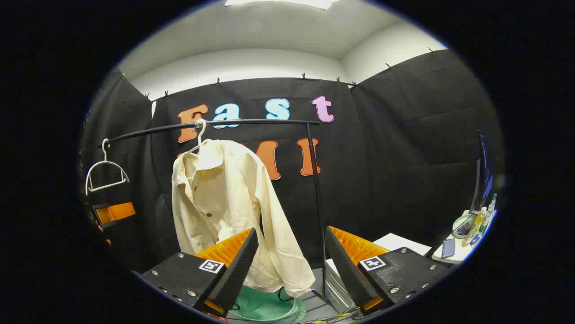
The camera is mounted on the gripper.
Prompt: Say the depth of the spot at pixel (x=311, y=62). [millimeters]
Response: Roughly 1558 mm.

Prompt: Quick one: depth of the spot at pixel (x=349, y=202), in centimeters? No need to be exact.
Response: Roughly 115 cm.

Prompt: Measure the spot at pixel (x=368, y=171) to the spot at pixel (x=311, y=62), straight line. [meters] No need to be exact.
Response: Roughly 1.83 m.

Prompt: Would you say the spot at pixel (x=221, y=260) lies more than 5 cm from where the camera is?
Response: Yes.

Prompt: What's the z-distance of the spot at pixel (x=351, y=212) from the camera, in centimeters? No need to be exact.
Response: Roughly 115 cm.

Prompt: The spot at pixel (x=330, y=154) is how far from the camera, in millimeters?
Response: Roughly 1144 mm.

